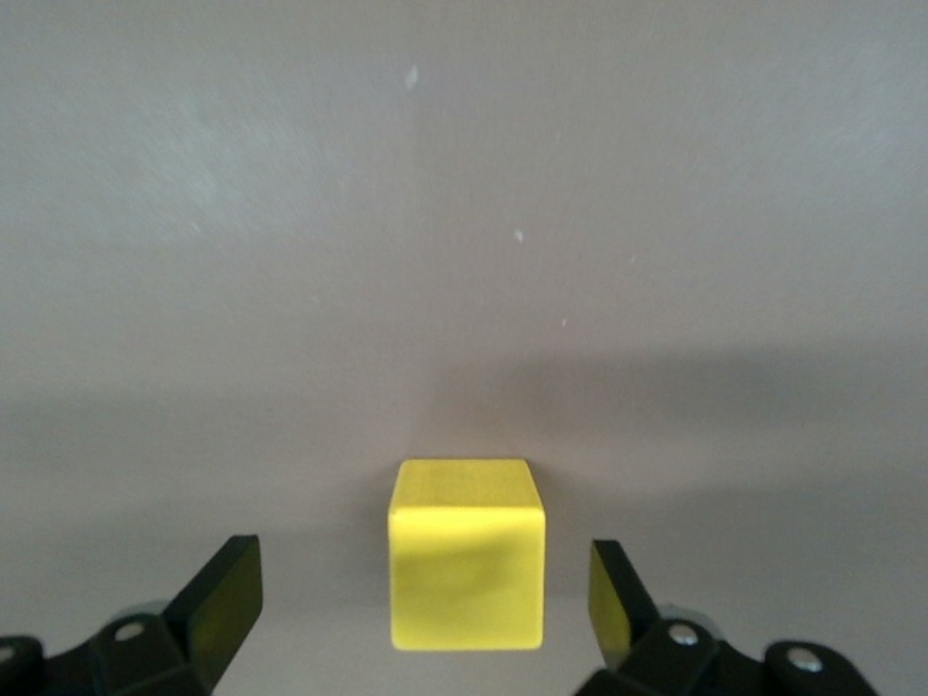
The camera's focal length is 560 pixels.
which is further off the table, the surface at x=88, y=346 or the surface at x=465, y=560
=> the surface at x=465, y=560
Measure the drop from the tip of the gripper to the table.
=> 0.060 meters
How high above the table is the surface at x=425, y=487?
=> 0.026 meters
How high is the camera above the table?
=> 0.212 meters
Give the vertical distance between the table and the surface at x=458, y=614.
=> 0.049 meters
